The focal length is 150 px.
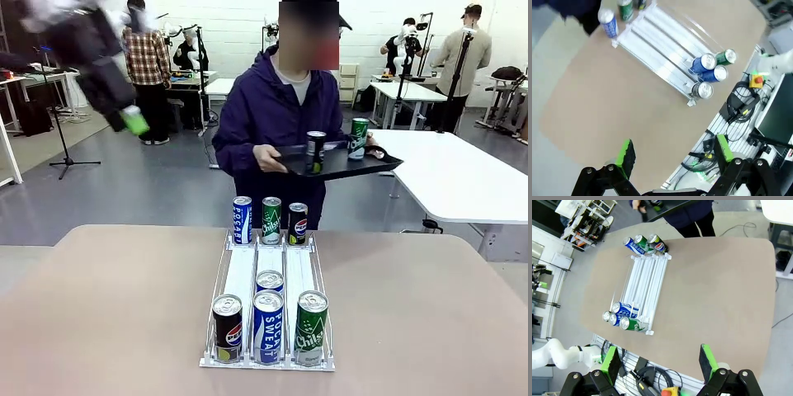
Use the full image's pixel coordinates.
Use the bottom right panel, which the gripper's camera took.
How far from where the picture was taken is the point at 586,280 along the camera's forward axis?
2732 millimetres

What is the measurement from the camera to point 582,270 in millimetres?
2969

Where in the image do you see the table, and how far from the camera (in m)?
[728,282], 0.525 m

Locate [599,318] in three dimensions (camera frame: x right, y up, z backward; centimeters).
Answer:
(-39.9, -10.1, -87.2)

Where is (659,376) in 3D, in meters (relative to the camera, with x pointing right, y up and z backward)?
(-0.022, -0.398, -0.738)

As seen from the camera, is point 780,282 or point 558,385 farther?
point 558,385

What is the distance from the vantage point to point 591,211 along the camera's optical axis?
2324mm

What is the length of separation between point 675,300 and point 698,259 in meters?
0.200

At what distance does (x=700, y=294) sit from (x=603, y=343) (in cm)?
78.1

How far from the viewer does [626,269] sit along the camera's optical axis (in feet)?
2.742

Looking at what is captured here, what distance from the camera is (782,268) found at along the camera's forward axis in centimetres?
105.7

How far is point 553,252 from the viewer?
3.078m

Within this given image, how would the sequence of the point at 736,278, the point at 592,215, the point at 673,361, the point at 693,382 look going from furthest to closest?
the point at 592,215
the point at 693,382
the point at 673,361
the point at 736,278

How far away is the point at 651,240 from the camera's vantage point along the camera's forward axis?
2.029ft

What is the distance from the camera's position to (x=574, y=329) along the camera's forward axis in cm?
262.5

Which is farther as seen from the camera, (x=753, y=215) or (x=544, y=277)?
(x=544, y=277)

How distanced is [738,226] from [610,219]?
2.679 meters

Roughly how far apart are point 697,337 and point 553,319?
4.362 metres
